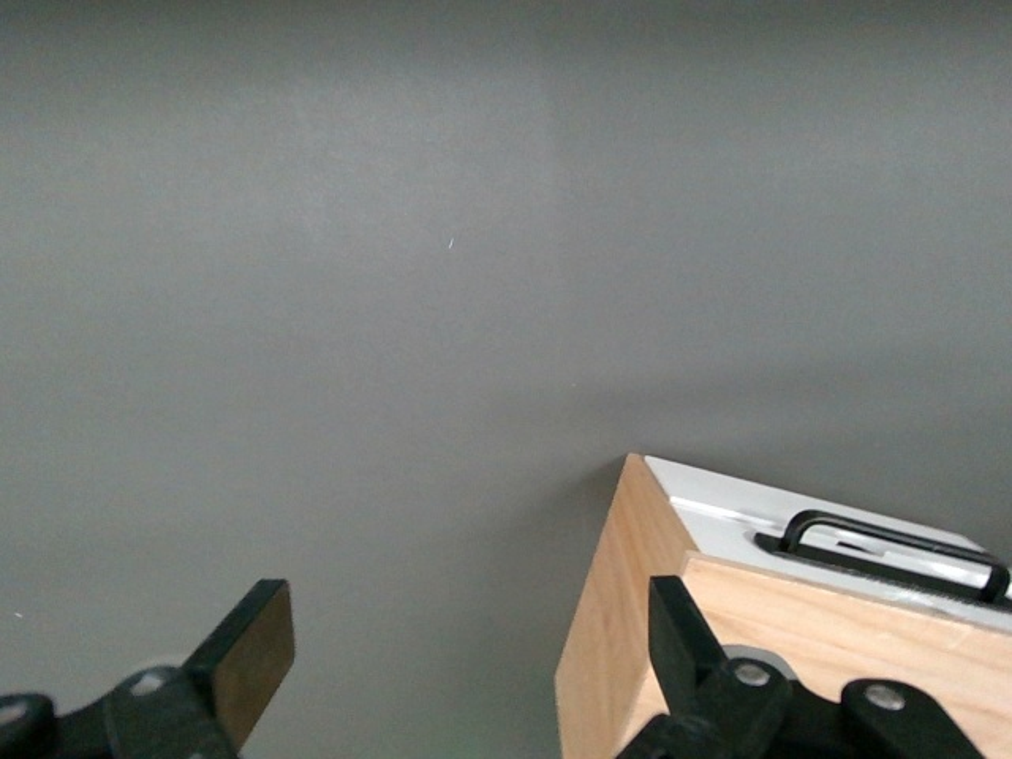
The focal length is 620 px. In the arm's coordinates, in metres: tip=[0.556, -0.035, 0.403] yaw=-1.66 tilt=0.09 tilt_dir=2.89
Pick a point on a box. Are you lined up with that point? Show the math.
Box: at (625, 647)
Spot straight below the gripper: (506, 374)
Error right in the image ≈ 0.087 m
Error up in the image ≈ -0.179 m
Image right, in the arm's axes = (cos(yaw), sin(yaw)) = (cos(-1.66), sin(-1.66)) = (-0.089, -0.996)
Image up, in the arm's axes = (-sin(yaw), cos(yaw)) = (0.996, -0.089)
Move = error right × image right + error up × image up = 0.087 × (-0.089, -0.996) + (-0.179) × (0.996, -0.089) = (-0.186, -0.071) m
New position = tip + move = (0.556, -0.035) + (-0.186, -0.071) = (0.370, -0.106) m
Distance to move = √((-0.186)² + (-0.071)²) = 0.199 m
Lined up (within 0.02 m)? 0.199 ≥ 0.02, so no
